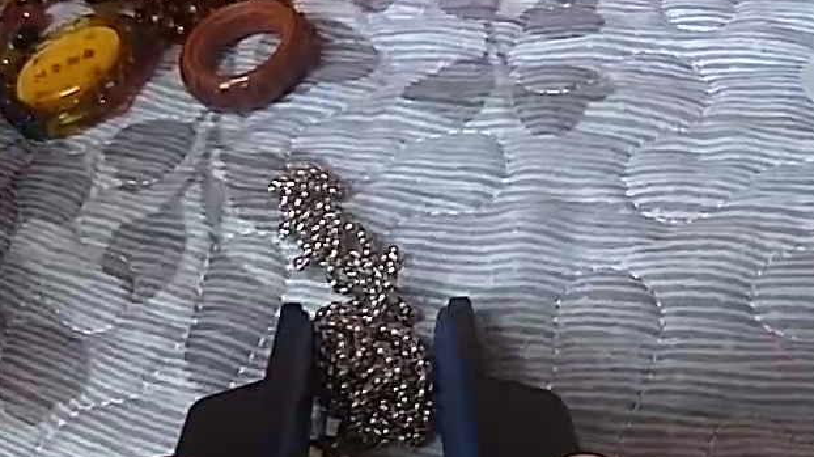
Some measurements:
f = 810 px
- Is the width of the jewelry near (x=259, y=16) over 1cm? (yes/no)
- Yes.
- camera fixed. does the jewelry move left or right to get centred horizontally?
- Right.
